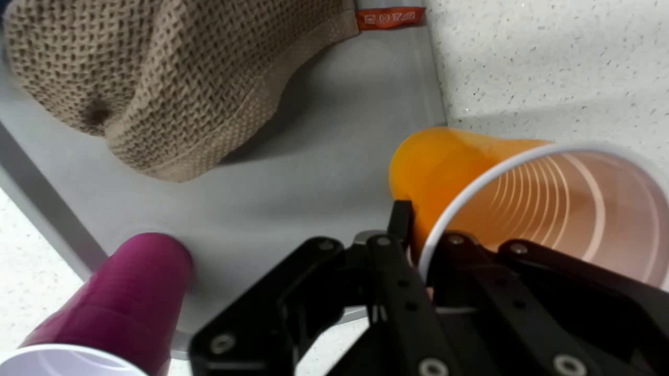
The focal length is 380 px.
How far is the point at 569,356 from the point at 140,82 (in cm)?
17.8

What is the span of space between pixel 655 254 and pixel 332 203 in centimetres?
20.1

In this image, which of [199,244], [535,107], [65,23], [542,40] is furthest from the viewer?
[199,244]

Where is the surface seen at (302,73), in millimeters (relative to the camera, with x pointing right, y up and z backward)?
(-24, 73, -253)

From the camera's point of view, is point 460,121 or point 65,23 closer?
point 65,23

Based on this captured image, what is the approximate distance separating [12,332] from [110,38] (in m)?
0.34

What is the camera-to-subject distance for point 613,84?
27.3cm

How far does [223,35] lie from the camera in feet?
0.56

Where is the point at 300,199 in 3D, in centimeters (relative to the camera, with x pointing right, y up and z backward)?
(-3.0, -1.3, -30.1)

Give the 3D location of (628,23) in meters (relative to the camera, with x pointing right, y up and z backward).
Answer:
(0.193, 0.106, -0.253)

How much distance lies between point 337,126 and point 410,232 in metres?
0.14

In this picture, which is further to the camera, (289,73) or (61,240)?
(61,240)

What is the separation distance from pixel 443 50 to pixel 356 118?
0.240 feet

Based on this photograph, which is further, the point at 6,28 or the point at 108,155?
the point at 108,155

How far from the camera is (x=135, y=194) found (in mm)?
289

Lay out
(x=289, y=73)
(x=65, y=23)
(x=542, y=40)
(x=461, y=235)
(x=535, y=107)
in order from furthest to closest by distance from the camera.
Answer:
(x=535, y=107), (x=542, y=40), (x=289, y=73), (x=65, y=23), (x=461, y=235)

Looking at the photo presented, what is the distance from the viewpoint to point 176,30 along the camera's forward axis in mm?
155

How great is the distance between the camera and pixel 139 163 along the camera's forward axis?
211 mm

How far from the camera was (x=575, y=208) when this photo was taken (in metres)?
0.18

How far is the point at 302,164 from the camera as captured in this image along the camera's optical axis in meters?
0.29

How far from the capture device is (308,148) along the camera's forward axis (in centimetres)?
28.0

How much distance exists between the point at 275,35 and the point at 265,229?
166 millimetres

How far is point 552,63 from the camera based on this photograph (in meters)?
0.26
